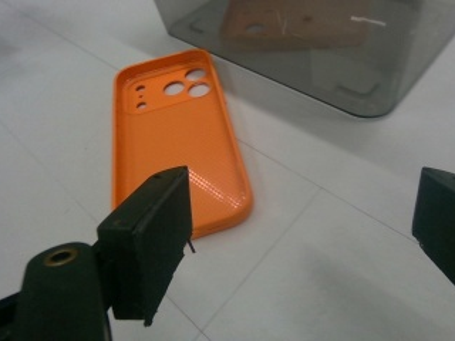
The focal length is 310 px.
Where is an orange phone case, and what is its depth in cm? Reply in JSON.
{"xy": [172, 128], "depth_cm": 21.1}
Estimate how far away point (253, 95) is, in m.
0.226
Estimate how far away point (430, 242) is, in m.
0.089
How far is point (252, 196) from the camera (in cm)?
17.1
